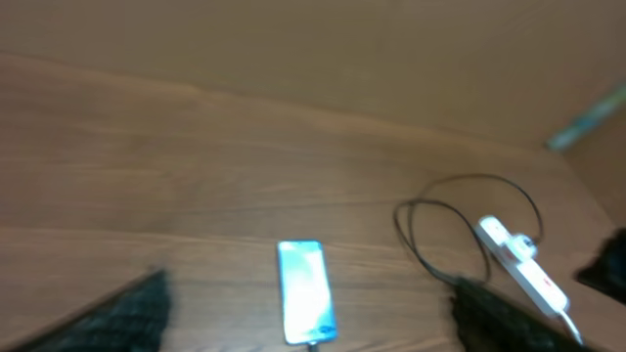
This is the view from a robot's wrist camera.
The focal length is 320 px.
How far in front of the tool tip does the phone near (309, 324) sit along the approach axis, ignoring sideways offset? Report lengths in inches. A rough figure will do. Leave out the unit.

10

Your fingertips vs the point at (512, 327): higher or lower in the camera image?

higher

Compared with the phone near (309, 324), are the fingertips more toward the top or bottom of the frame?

top

